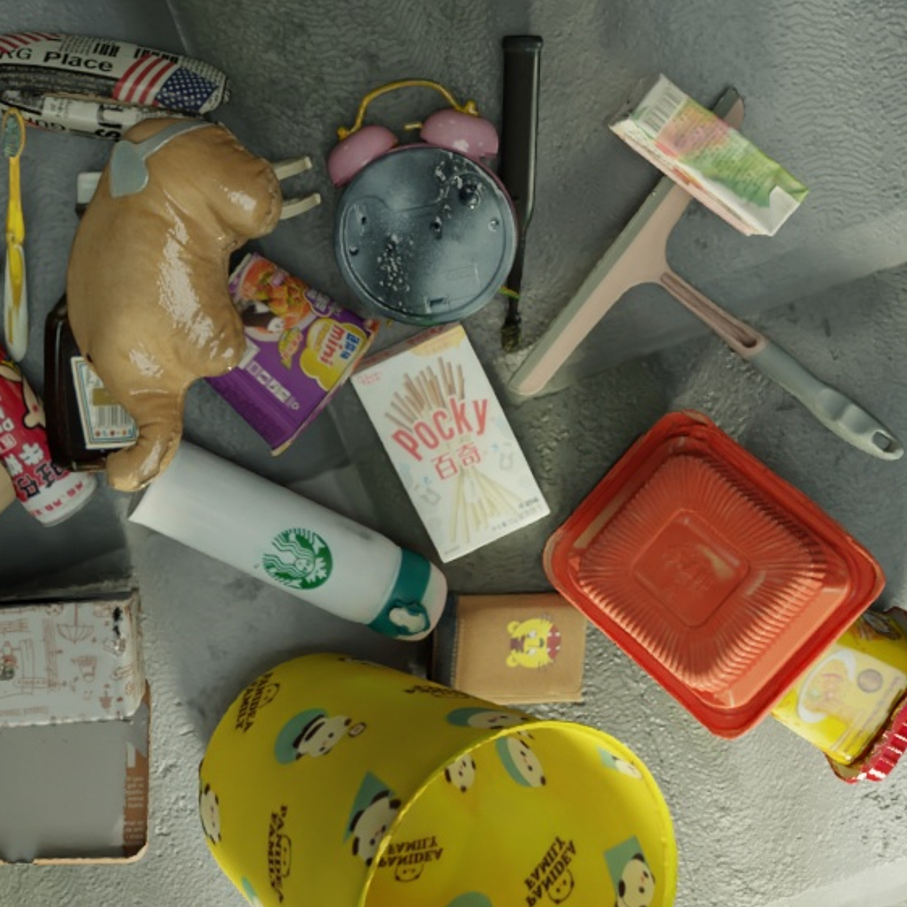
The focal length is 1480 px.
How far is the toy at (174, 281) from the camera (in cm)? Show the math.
Edge pixels: (207, 122), (112, 488)
Actual size across the view ≈ 23.1 cm
Apparent size = √((207 - 112)² + (488 - 122)²) = 378 px
Distance from the camera = focal length × actual size / apparent size = 1480 × 23.1 / 378 = 90.4 cm
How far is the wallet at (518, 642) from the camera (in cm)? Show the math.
Edge pixels: (431, 649), (585, 649)
Actual size across the view ≈ 11.2 cm
Apparent size = 585 - 431 = 154 px
Distance from the camera = focal length × actual size / apparent size = 1480 × 11.2 / 154 = 107.6 cm
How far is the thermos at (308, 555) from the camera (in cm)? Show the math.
Edge pixels: (155, 478), (443, 613)
Actual size across the view ≈ 22.0 cm
Apparent size = √((443 - 155)² + (613 - 478)²) = 318 px
Distance from the camera = focal length × actual size / apparent size = 1480 × 22.0 / 318 = 102.4 cm
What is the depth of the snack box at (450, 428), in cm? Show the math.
Edge pixels: (402, 344), (499, 539)
Actual size across the view ≈ 15.2 cm
Apparent size = √((499 - 402)² + (539 - 344)²) = 218 px
Distance from the camera = focal length × actual size / apparent size = 1480 × 15.2 / 218 = 103.2 cm
